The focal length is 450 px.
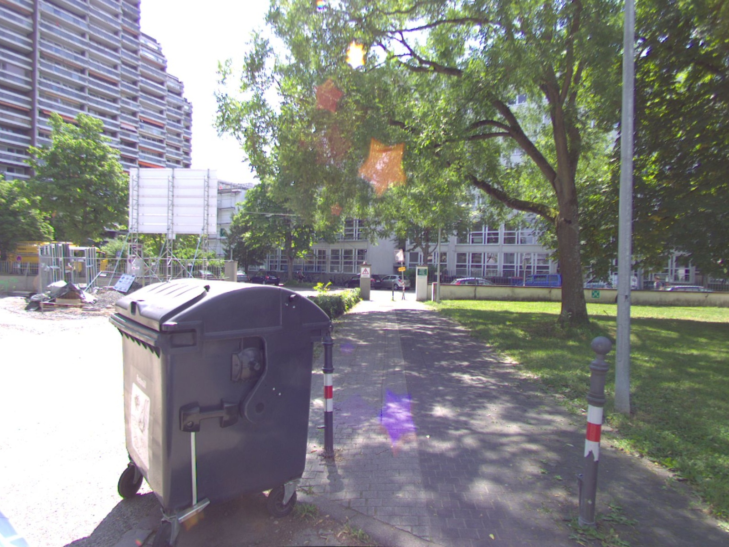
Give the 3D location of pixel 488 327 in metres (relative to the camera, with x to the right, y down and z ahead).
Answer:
(2.85, 1.23, 10.75)

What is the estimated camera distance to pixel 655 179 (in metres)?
16.9

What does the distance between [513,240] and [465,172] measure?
4624 centimetres

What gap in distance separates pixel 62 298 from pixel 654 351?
18.2 meters

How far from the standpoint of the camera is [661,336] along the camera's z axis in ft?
32.3

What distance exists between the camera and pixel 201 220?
24460 mm

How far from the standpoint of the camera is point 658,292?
951 inches

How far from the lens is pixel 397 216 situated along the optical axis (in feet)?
60.4

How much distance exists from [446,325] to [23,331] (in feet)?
35.9

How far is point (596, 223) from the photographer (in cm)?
1411

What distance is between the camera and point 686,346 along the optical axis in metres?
8.77

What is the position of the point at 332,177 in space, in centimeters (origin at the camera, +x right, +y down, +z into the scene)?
(-66, -190, 922)

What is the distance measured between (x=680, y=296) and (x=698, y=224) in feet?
45.5

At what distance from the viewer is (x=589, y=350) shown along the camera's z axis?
7981 mm

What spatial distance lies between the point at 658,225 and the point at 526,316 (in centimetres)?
455

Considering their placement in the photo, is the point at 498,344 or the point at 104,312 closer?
the point at 498,344

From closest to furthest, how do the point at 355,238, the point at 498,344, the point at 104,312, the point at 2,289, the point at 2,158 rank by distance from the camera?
the point at 498,344 → the point at 104,312 → the point at 2,289 → the point at 355,238 → the point at 2,158

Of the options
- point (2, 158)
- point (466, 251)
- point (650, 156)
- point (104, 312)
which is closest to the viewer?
point (104, 312)

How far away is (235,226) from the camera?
50679 millimetres

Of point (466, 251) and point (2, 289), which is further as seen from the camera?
point (466, 251)

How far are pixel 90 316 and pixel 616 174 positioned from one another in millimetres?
18110

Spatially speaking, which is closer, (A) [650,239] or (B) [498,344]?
(B) [498,344]

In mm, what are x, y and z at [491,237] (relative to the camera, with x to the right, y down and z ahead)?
(14789, -4069, 54301)
